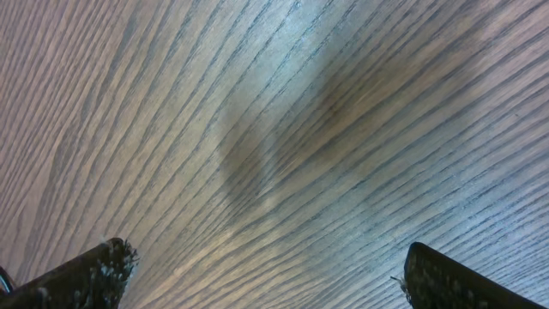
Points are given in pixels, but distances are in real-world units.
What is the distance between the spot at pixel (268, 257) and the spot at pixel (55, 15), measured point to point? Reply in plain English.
The spot at pixel (55, 15) lies at a distance from the spot at pixel (268, 257) of about 19.2 cm.
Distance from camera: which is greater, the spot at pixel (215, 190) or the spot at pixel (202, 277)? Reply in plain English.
Comparing the spot at pixel (202, 277) and the spot at pixel (215, 190), the more distant object is the spot at pixel (202, 277).
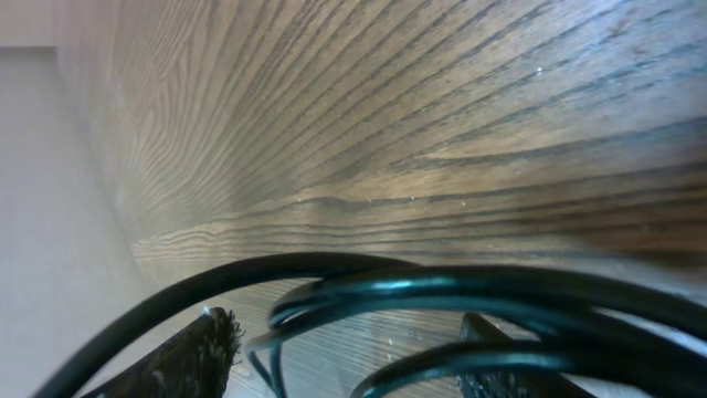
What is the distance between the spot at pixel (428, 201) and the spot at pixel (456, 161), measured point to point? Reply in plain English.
The spot at pixel (456, 161) lies at a distance from the spot at pixel (428, 201) of about 2.0 cm.
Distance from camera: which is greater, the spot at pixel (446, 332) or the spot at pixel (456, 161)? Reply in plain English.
Comparing the spot at pixel (456, 161) and the spot at pixel (446, 332), the more distant object is the spot at pixel (446, 332).
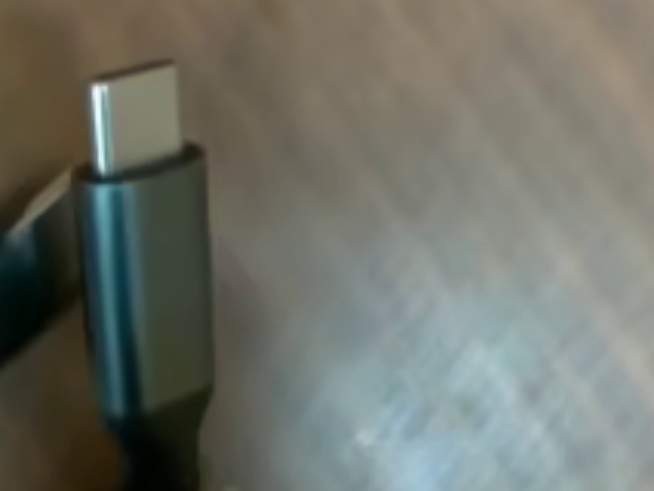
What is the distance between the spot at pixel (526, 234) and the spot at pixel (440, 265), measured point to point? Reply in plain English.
The spot at pixel (440, 265) lies at a distance from the spot at pixel (526, 234) of about 1.0 cm.
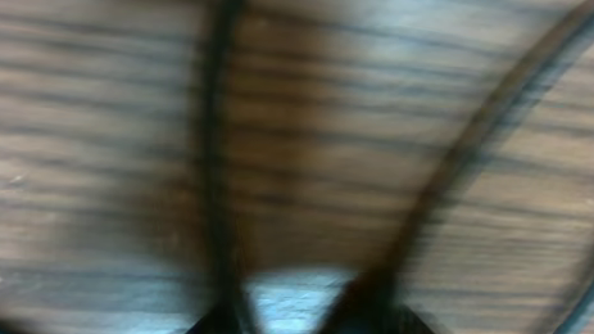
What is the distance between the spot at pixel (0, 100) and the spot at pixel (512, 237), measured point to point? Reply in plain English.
The spot at pixel (512, 237) lies at a distance from the spot at pixel (0, 100) of about 11.0 cm.
